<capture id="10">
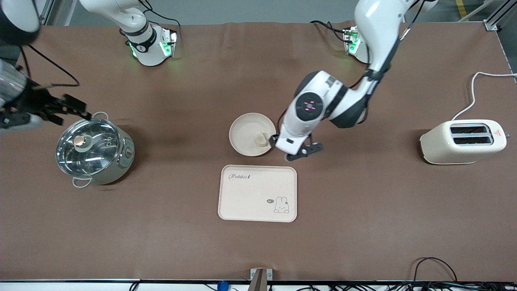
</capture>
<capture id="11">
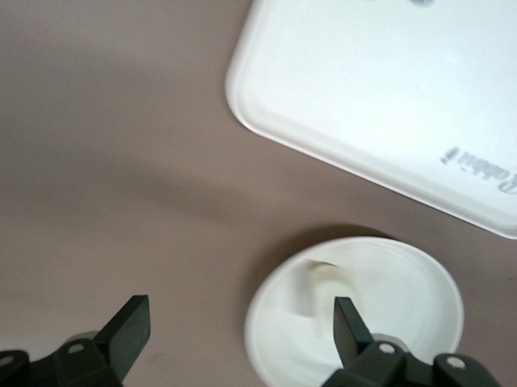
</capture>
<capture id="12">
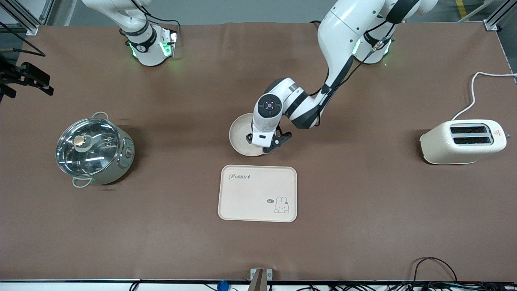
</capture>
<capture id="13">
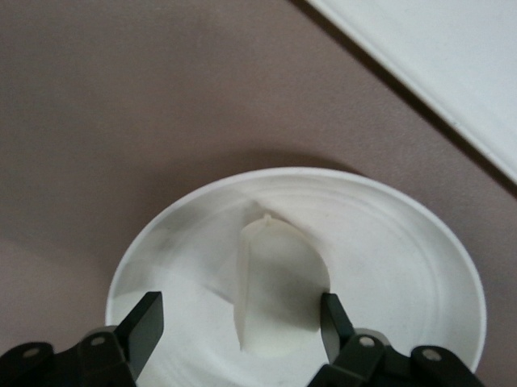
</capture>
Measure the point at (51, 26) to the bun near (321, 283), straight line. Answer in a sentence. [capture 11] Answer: It's about 11.9 in.
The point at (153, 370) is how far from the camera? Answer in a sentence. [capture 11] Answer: It's roughly 13.0 in from the lens.
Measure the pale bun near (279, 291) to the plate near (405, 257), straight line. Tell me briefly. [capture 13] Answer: Just about 2.9 in.
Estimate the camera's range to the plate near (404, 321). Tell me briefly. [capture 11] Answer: About 12.2 in.
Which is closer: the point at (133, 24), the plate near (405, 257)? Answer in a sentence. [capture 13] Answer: It's the point at (133, 24).
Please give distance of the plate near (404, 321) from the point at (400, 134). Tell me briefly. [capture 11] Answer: About 7.4 in, straight-line.
